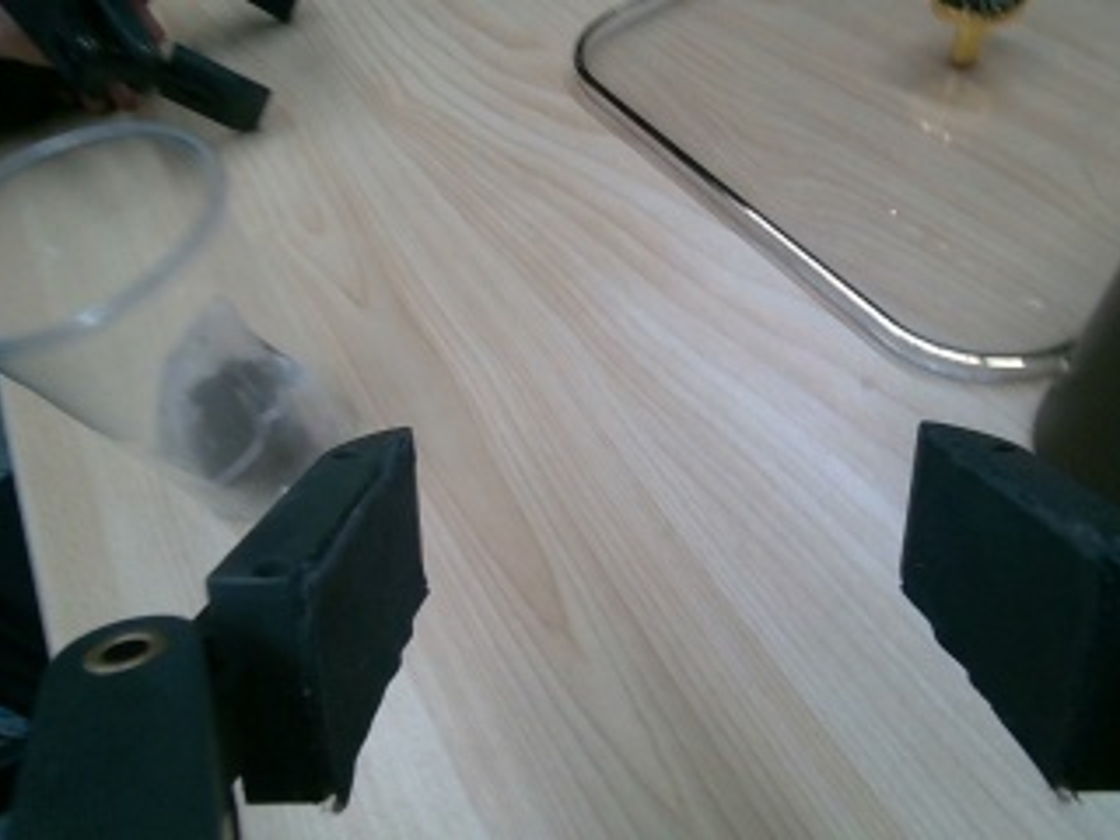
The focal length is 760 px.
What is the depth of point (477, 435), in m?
0.231
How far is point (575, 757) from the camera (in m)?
0.177
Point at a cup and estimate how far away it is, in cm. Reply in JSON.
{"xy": [68, 267], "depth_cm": 19.4}
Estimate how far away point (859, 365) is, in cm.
22.7
